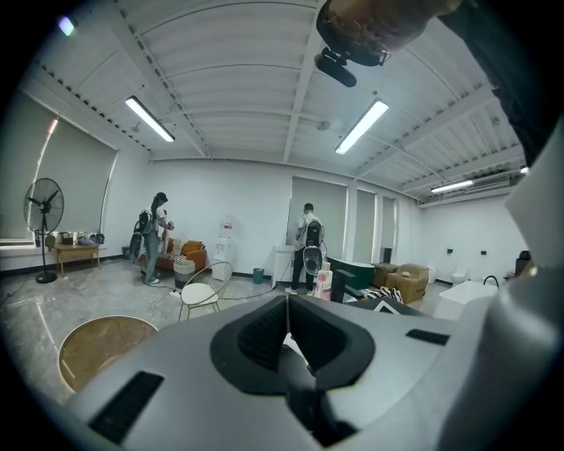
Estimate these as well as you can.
Q: Camera-wise, the point at (204, 130) or the point at (374, 196), which is closer?
A: The point at (204, 130).
Q: between the point at (186, 276) and the point at (370, 175) which is further from camera
A: The point at (370, 175).
Q: What depth would a depth sensor at the camera report for the point at (332, 248)?
A: 10.8 feet.
Q: Guess how far the point at (345, 175) is from the lens.
A: 10.0 feet.
Q: Estimate depth: the point at (181, 195).
A: 9.1 feet.
